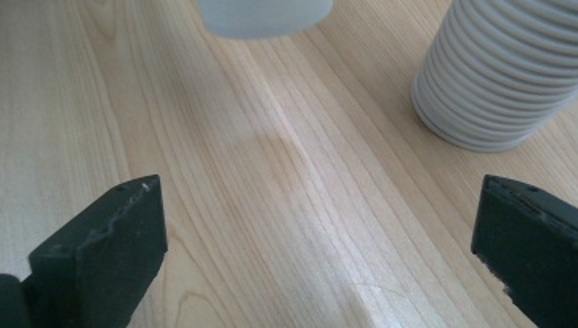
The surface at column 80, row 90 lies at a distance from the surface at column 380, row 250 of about 18.7 centimeters.
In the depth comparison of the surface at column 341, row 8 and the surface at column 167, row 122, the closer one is the surface at column 167, row 122.
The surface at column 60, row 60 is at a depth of 21.3 centimeters.
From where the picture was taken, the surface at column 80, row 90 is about 20.1 centimeters away.
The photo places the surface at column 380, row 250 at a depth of 16.1 centimeters.
